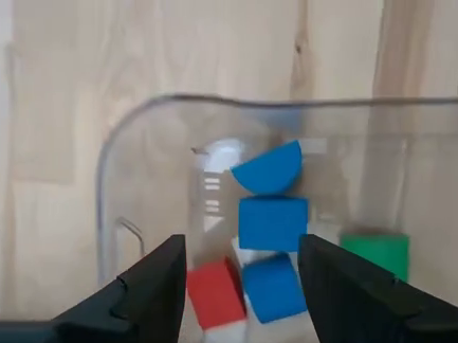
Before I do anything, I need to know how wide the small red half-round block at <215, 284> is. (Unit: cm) 3.0 centimeters.
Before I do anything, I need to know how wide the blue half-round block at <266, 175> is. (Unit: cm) 2.3 centimeters.
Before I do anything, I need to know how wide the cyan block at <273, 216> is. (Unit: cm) 3.7 centimeters.
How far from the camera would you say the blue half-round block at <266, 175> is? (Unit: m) 0.183 meters.
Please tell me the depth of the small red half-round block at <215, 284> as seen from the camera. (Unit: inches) 7.9 inches.
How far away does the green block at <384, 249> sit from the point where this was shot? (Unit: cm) 19.3 centimeters.
